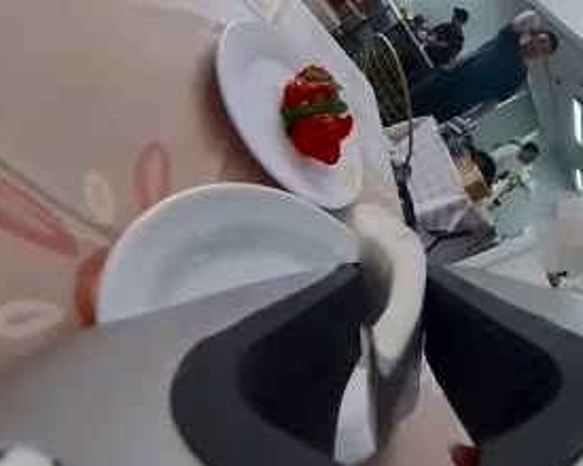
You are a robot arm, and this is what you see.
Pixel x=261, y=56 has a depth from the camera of 20.5 centimetres.
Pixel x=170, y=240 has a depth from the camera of 11.3 centimetres.
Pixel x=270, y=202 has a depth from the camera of 15.3 centimetres.
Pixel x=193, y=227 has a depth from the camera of 12.1 centimetres.
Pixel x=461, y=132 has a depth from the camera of 142.2 centimetres.
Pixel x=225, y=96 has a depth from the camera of 15.6 centimetres.
